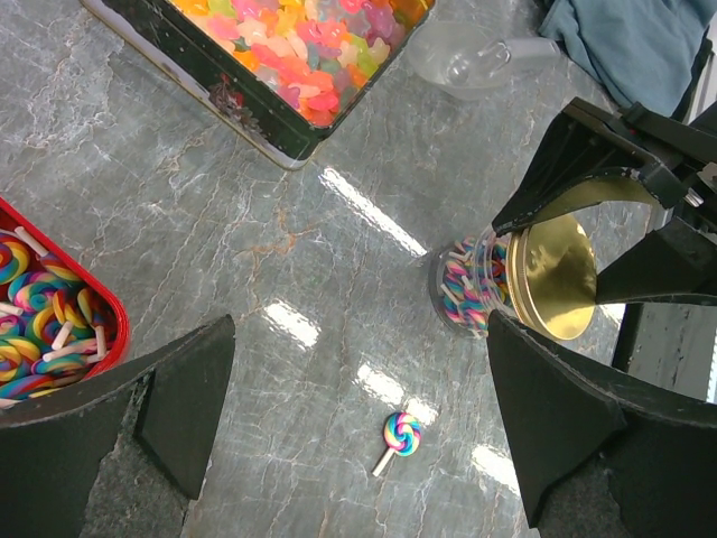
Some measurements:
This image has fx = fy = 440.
* **the gold lid at pixel (x=551, y=269) lateral offset:** 11.4 centimetres right
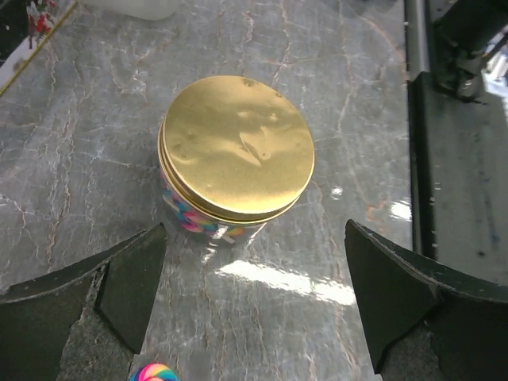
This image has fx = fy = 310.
* **the gold lid at pixel (x=239, y=147) lateral offset:** 0.8 centimetres left
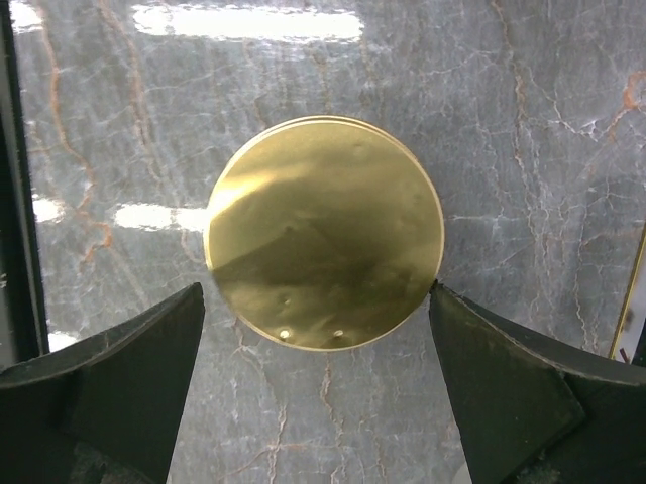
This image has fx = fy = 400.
* **the round gold lid at pixel (x=324, y=236) lateral offset:** 0.3 centimetres right
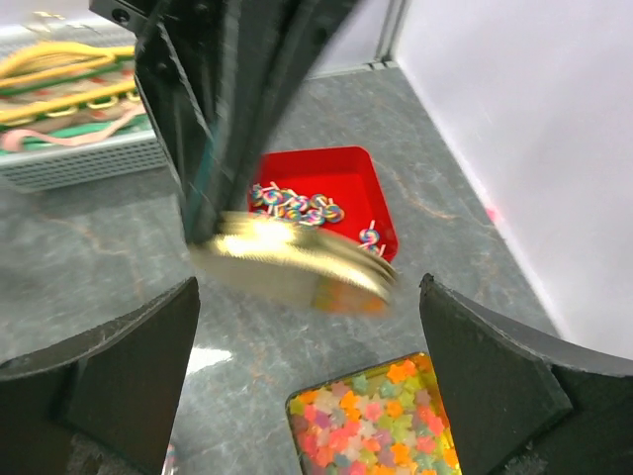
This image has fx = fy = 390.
* **the gold lid at pixel (x=275, y=259) lateral offset:** 1.0 centimetres left
